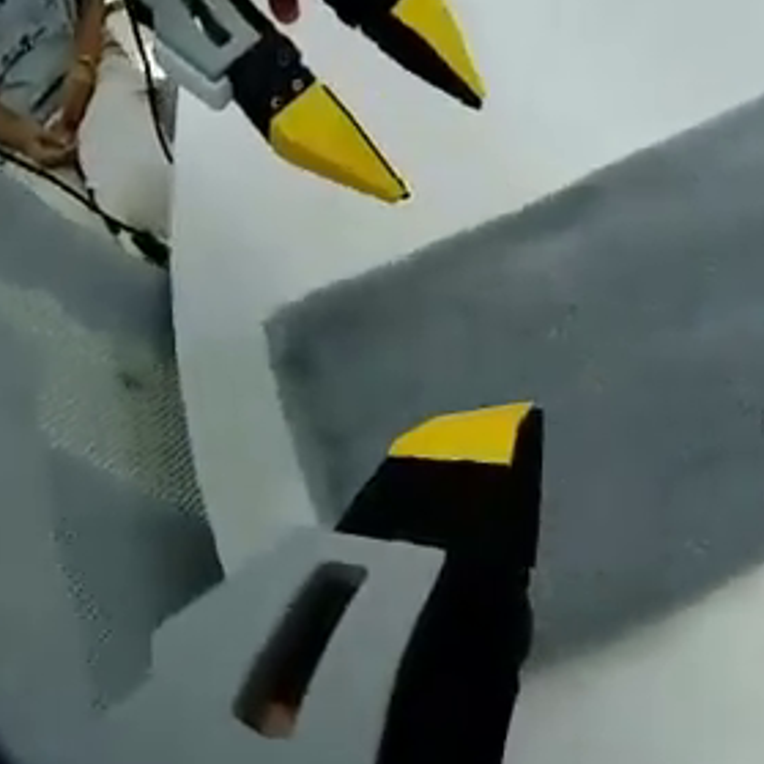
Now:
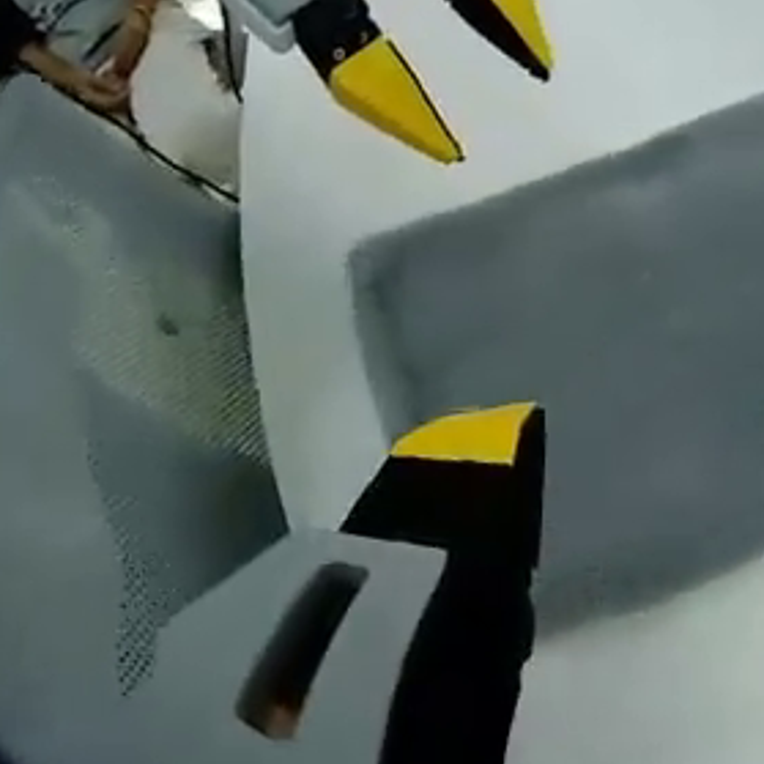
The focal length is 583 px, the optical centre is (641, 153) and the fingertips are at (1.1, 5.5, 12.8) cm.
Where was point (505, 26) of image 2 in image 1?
[434, 59]
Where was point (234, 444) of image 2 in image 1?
[180, 500]
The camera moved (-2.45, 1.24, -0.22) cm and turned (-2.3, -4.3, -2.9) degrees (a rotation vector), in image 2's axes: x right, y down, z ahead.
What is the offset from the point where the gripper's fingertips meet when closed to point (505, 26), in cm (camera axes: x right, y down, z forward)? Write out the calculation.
Match in image 1: (434, 59)
Lens distortion: too large to triangulate
Estimated depth: about 19.9 cm
Right of the camera: about -4.8 cm
Down from the camera: about -4.5 cm
Offset = (right, down, depth) - fingertips = (-4.8, -4.5, 19.9) - (1.1, 5.5, 12.8) = (-5.9, -10.0, 7.1) cm
Between the fingers? no
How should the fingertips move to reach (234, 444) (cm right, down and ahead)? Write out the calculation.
Match in image 1: (180, 500)
Lens distortion: too large to triangulate
Estimated depth: about 19.1 cm
Right of the camera: about -18.6 cm
Down from the camera: about 13.3 cm
Offset = (right, down, depth) - fingertips = (-18.6, 13.3, 19.1) - (1.1, 5.5, 12.8) = (-19.7, 7.8, 6.3) cm
Between the fingers? no
